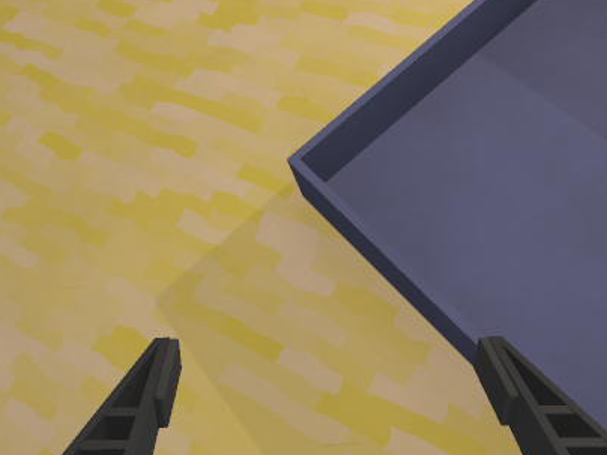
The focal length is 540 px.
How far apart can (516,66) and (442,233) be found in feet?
0.333

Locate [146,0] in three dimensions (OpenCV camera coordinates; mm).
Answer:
(-107, -155, 362)

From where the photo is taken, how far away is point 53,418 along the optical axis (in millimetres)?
264

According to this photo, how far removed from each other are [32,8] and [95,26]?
0.203ft

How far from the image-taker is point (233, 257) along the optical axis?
27.8cm

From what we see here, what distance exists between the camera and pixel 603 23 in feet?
0.937

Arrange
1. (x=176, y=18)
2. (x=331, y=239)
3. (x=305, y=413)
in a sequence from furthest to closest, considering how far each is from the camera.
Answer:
1. (x=176, y=18)
2. (x=331, y=239)
3. (x=305, y=413)

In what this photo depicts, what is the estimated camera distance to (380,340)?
0.818 feet

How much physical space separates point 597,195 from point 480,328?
8.3cm

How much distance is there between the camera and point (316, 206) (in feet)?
0.895

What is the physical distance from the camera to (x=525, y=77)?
28.2 centimetres

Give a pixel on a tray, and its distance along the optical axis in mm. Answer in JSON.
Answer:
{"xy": [526, 176], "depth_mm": 262}

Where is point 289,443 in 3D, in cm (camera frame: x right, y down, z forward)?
(-0.6, 9.6, 24.0)

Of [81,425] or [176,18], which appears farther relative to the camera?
[176,18]

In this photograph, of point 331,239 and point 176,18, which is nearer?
point 331,239

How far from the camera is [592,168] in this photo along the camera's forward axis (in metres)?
0.258

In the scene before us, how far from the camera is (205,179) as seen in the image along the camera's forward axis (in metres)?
0.299

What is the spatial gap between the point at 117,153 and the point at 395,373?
20.2cm
